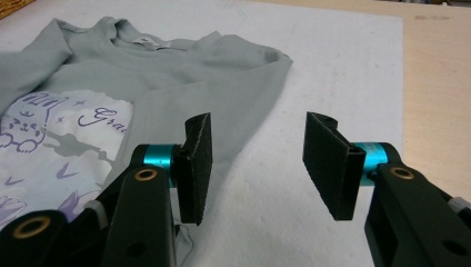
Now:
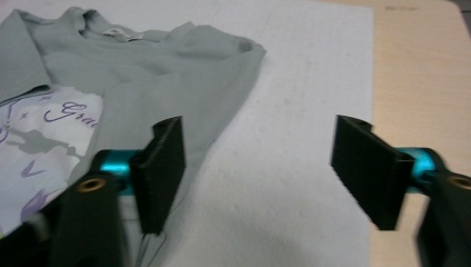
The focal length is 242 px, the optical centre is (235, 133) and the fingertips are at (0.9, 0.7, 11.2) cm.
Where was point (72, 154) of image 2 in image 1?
[103, 158]
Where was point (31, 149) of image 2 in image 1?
[65, 152]
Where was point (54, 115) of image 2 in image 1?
[88, 119]
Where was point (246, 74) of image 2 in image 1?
[273, 84]
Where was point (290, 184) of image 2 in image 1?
[317, 197]
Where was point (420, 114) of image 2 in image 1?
[455, 128]
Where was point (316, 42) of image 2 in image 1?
[343, 53]
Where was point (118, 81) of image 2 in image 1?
[147, 89]
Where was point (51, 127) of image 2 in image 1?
[84, 131]
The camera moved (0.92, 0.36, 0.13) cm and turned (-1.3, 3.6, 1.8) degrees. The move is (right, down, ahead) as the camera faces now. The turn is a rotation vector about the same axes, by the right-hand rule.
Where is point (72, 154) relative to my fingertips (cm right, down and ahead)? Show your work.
Match in image 1: (103, 158)
Lens distortion: small
Corrected for the turn = (103, 158) rotated by (1.3, -3.6, -1.8) degrees = (84, 158)
Parallax in x = 84 - 72 = 12 px
Pixels from centre = 84 - 235 = -151 px
Depth = (focal length · move right - pixels from centre · move ahead) / parallax = (242 · 0.92 - (-151) · 0.13) / 12 = (222.64 - (-19.63)) / 12 = 242.27 / 12 = 20.2 cm
Right of the camera = (x - centre x) · depth / focal length = (72 - 235) · 20.2 / 242 = -13.6 cm
Down from the camera = (y - centre y) · depth / focal length = (154 - 133) · 20.2 / 242 = 1.8 cm
Offset = (right, down, depth) - fingertips = (-13.6, 1.8, 20.2) - (0.9, 0.7, 11.2) = (-14.5, 1.1, 9.0) cm
Between the fingers? no
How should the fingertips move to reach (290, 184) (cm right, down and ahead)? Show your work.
Match in image 1: (317, 197)
Lens distortion: small
Corrected for the turn = (317, 197) rotated by (1.3, -3.6, -1.8) degrees = (302, 188)
Parallax in x = 302 - 290 = 12 px
Pixels from centre = 302 - 235 = 67 px
Depth = (focal length · move right - pixels from centre · move ahead) / parallax = (242 · 0.92 - 67 · 0.13) / 12 = (222.64 - 8.71) / 12 = 213.93 / 12 = 17.8 cm
Right of the camera = (x - centre x) · depth / focal length = (290 - 235) · 17.8 / 242 = 4.0 cm
Down from the camera = (y - centre y) · depth / focal length = (184 - 133) · 17.8 / 242 = 3.8 cm
Offset = (right, down, depth) - fingertips = (4.0, 3.8, 17.8) - (0.9, 0.7, 11.2) = (3.1, 3.1, 6.6) cm
Between the fingers? no
